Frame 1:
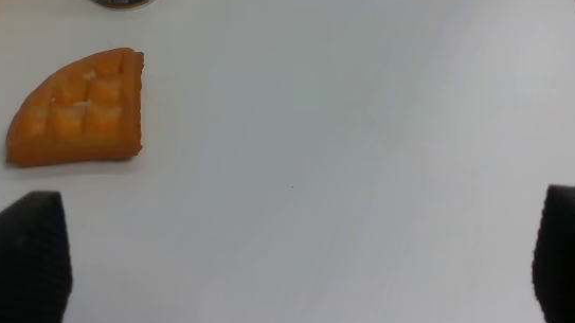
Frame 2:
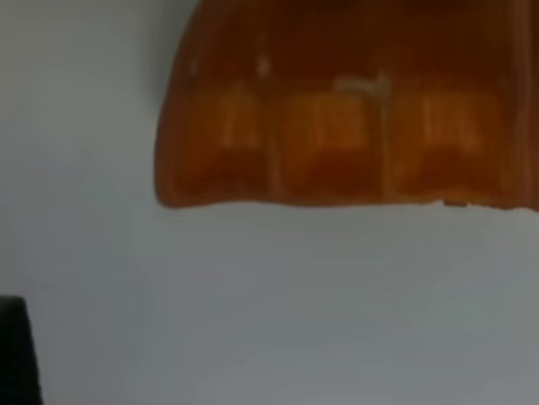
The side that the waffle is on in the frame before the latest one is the left.
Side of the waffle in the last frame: right.
